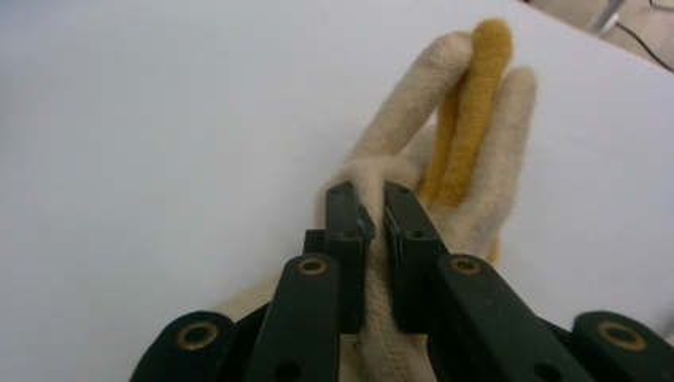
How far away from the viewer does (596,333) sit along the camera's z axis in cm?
5.5

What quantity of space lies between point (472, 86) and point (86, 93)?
21.6 cm

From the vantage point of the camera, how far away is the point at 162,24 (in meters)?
0.24

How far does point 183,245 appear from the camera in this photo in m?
0.16

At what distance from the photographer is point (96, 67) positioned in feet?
0.71

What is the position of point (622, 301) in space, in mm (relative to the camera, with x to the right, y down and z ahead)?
(132, 51, 158)

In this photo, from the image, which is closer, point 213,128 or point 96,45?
point 213,128

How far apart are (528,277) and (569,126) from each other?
0.11m

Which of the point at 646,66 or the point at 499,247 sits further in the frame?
the point at 646,66

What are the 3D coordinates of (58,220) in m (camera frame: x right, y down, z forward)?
(-0.133, 0.014, 0.164)

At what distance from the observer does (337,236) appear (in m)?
0.08

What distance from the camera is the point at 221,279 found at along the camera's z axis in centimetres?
15.2

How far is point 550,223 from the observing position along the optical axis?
176 millimetres

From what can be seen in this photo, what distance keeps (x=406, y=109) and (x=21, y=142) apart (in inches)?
8.07

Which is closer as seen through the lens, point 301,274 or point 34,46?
point 301,274

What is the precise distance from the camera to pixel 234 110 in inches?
8.02

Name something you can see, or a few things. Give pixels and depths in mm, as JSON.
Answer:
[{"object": "cream glove", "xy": [461, 144], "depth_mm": 121}]

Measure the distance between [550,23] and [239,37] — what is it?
23.5 centimetres
